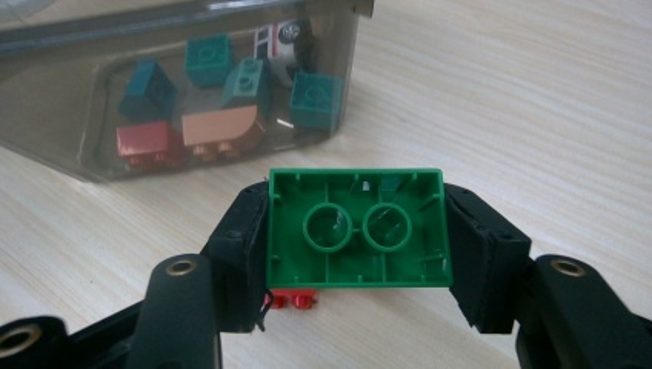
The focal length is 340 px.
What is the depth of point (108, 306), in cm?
20.0
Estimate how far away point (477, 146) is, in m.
0.233
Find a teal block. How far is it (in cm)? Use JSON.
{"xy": [316, 103], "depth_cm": 19.1}
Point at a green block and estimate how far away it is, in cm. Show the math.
Position in the image: (248, 86)
Endpoints: (227, 81), (269, 88)
Size in pixels = √((269 − 227)² + (88 − 81)²) = 43 px
Actual size ≈ 2.1 cm
Depth = focal length × actual size / size in pixels = 340 × 2.1 / 43 = 16.6 cm
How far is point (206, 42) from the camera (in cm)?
12.9
